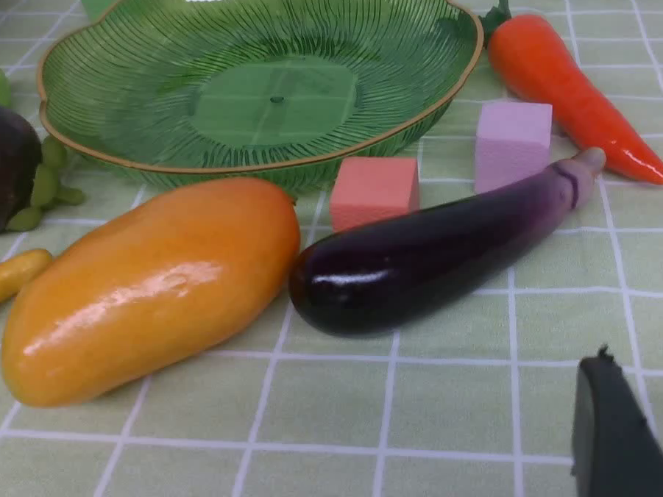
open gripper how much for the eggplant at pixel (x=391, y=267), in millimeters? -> The span of the eggplant at pixel (x=391, y=267) from edge to edge is 37 millimetres.
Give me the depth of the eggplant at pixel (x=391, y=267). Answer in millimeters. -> Measured from the camera, the eggplant at pixel (x=391, y=267) is 248 millimetres away.
